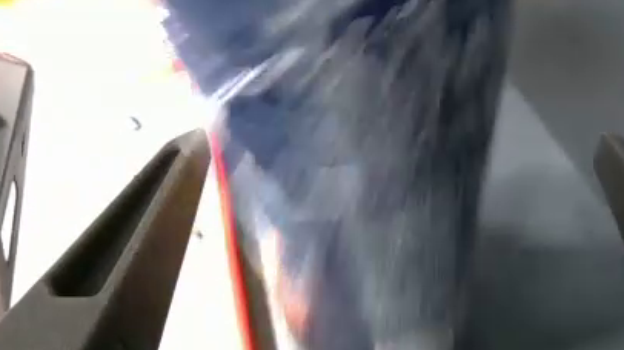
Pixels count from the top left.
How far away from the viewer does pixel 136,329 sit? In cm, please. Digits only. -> 9
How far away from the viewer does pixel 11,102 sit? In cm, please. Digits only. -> 46
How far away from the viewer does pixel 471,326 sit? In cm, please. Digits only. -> 19
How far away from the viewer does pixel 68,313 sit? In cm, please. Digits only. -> 8
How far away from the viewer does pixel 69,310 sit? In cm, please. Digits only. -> 8
